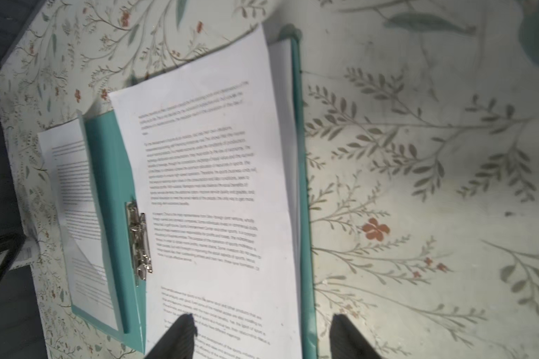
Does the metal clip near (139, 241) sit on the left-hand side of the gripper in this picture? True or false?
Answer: True.
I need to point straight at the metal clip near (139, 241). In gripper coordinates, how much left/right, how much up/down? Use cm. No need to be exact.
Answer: Left by 15 cm, down by 9 cm.
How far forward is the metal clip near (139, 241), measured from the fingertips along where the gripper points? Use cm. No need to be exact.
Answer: Approximately 17 cm.
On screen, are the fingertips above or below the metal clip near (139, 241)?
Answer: Below.
